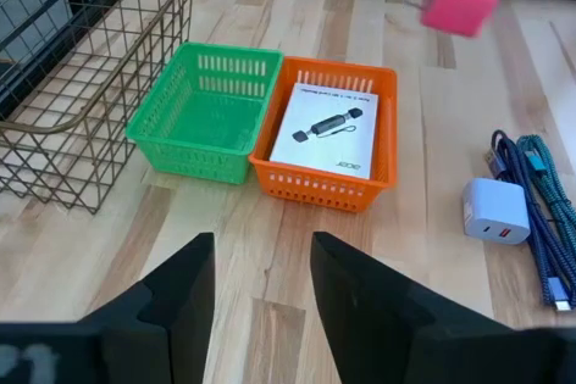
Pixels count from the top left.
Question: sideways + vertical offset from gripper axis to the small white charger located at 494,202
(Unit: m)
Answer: It's 0.206 m to the right and 0.070 m down in the gripper's frame.

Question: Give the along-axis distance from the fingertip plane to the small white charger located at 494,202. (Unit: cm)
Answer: Close to 20.1 cm.

